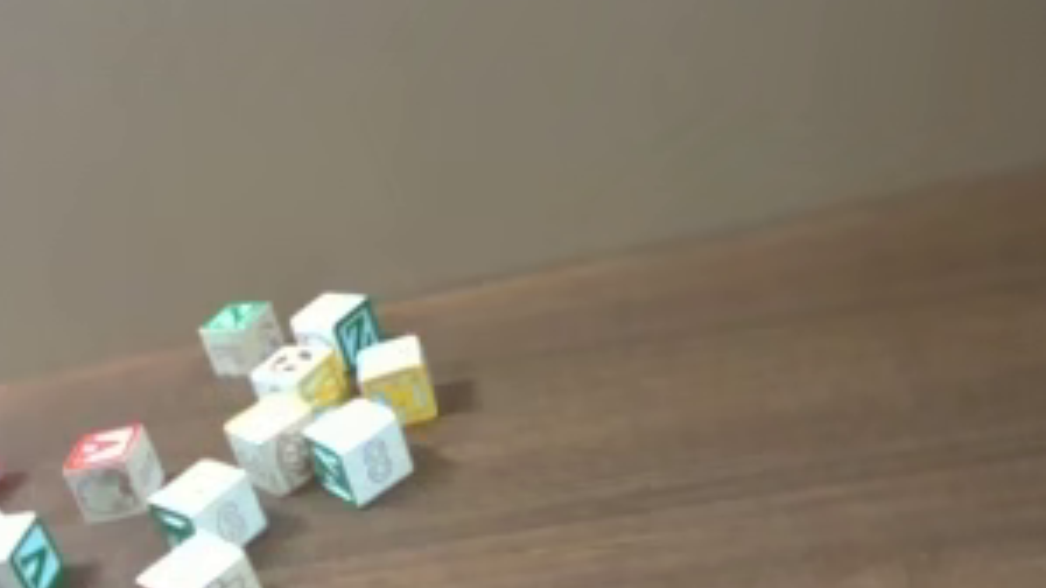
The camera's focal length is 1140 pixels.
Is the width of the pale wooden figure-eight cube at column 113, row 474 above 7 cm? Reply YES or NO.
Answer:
NO
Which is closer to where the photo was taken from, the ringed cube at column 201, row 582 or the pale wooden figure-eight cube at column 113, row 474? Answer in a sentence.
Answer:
Comparing how far the ringed cube at column 201, row 582 and the pale wooden figure-eight cube at column 113, row 474 are from the camera, the nearer is the ringed cube.
